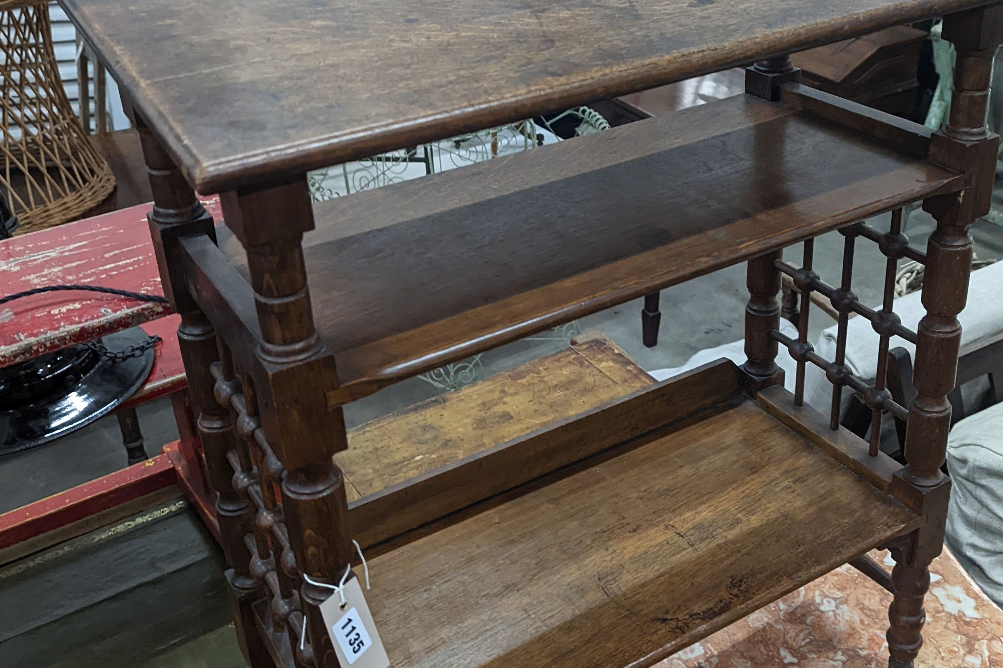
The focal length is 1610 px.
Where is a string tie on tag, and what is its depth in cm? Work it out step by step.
Pixel: (341, 582)
Edges: (301, 645), (364, 557)
Apparent size = √((364 - 301)² + (645 - 557)²) = 108 px
Physical size ≈ 7.4 cm
Depth = focal length · physical size / apparent size = 1610 · 7.4 / 108 = 110.3 cm
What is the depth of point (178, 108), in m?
0.99
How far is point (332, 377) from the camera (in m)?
1.03
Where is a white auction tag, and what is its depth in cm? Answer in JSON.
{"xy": [355, 636], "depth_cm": 110.2}
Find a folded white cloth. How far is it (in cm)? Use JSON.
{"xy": [978, 321], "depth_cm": 197.7}
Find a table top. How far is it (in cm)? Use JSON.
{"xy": [511, 19], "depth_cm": 111.7}
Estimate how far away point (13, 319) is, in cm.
150.2
